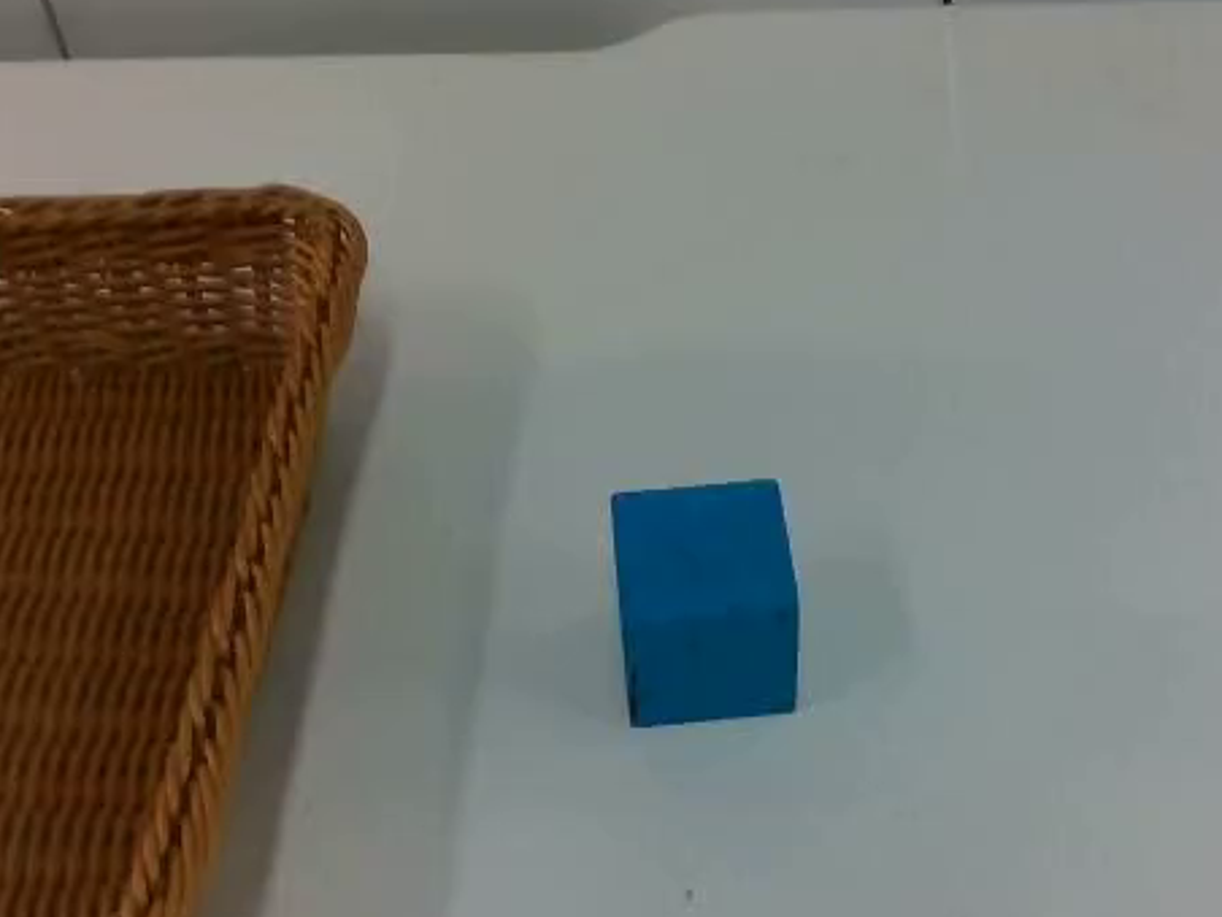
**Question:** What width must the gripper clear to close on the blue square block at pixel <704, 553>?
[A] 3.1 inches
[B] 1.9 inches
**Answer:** [B]

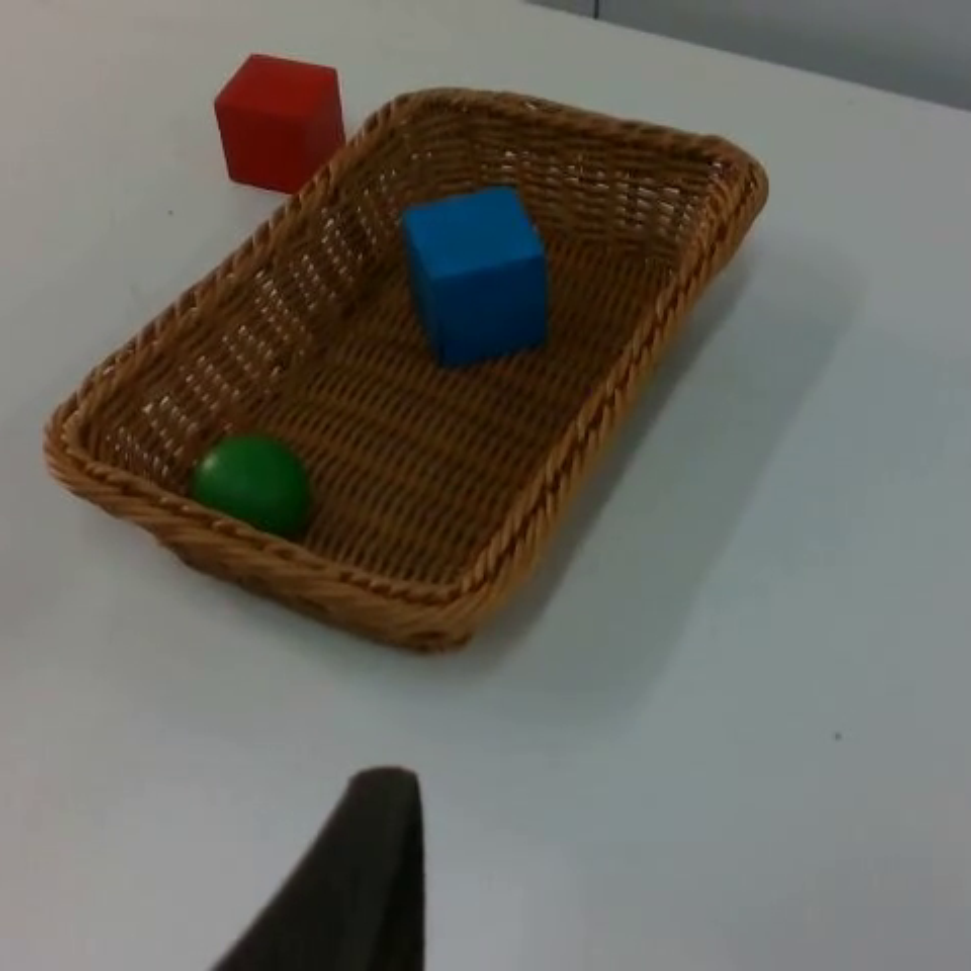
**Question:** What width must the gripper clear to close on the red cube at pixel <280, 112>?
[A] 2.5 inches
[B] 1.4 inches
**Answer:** [A]

